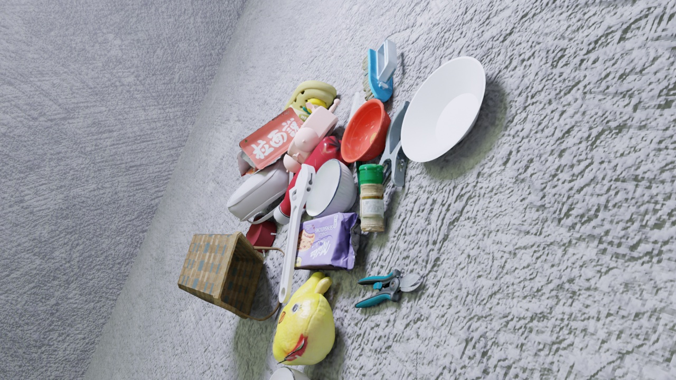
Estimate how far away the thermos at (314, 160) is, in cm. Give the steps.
Edges: (340, 144), (273, 214)
Physical size across the view ≈ 20.7 cm
Apparent size = √((340 - 273)² + (214 - 144)²) = 97 px
Focal length ≈ 480 px
Distance from the camera = focal length × physical size / apparent size = 480 × 20.7 / 97 = 102.4 cm
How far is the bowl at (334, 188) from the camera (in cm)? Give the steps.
Edges: (331, 159), (331, 214)
Physical size across the view ≈ 10.6 cm
Apparent size = 214 - 159 = 55 px
Distance from the camera = focal length × physical size / apparent size = 480 × 10.6 / 55 = 92.5 cm
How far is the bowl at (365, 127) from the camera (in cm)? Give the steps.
Edges: (373, 98), (359, 161)
Physical size across the view ≈ 12.1 cm
Apparent size = √((373 - 359)² + (161 - 98)²) = 65 px
Distance from the camera = focal length × physical size / apparent size = 480 × 12.1 / 65 = 89.4 cm
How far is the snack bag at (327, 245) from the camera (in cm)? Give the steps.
Edges: (298, 241), (359, 241)
Physical size across the view ≈ 11.1 cm
Apparent size = 359 - 298 = 61 px
Distance from the camera = focal length × physical size / apparent size = 480 × 11.1 / 61 = 87.3 cm
